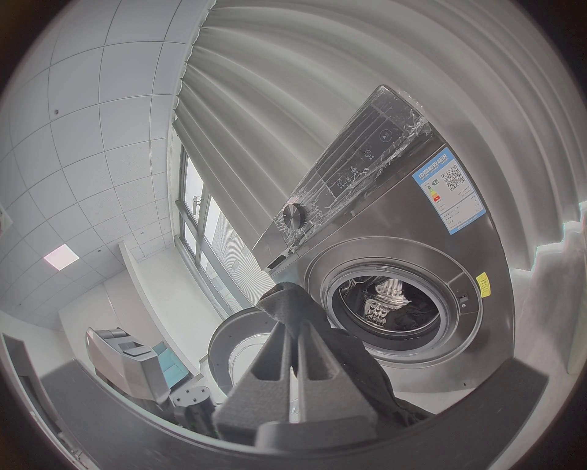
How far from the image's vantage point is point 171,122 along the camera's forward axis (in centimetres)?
142.2

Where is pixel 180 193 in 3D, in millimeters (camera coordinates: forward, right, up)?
(2468, -2071, 758)

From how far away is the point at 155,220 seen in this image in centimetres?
249.1

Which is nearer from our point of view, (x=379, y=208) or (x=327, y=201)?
(x=379, y=208)

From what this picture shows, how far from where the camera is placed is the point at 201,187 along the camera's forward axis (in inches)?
76.80

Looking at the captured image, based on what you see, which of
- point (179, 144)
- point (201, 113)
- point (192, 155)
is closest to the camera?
point (201, 113)

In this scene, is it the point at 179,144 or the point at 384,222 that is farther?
the point at 179,144

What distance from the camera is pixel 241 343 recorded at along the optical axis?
424 millimetres

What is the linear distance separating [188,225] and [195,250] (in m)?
0.77

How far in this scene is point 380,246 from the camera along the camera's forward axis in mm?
267

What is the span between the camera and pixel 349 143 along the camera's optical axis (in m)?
0.22

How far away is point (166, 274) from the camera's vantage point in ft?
10.15

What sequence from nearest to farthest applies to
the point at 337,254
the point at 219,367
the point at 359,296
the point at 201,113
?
the point at 337,254, the point at 219,367, the point at 359,296, the point at 201,113

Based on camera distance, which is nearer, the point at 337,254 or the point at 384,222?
the point at 384,222

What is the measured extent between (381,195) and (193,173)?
253.1 cm

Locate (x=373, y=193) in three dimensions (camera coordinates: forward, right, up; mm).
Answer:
(232, 125, 66)

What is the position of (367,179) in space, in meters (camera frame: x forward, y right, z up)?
(0.223, 0.112, 0.085)

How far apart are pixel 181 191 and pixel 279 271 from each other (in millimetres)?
2912

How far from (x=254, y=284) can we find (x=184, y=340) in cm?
241.0

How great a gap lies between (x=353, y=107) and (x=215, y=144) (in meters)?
1.00

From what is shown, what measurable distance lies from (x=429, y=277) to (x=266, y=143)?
940mm

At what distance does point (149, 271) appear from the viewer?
2894 mm

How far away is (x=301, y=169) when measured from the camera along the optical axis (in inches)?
31.09
